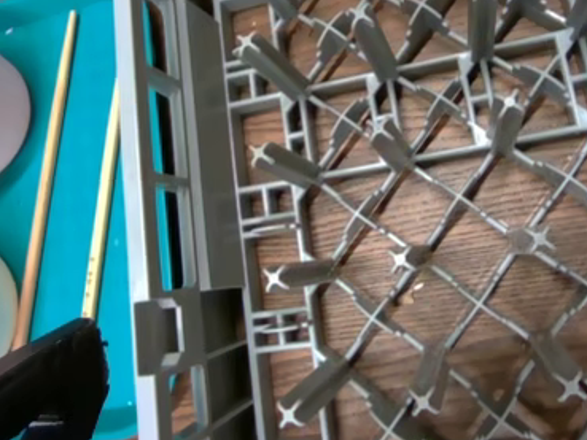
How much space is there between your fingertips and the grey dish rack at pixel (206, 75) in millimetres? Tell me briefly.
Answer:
Approximately 228 mm.
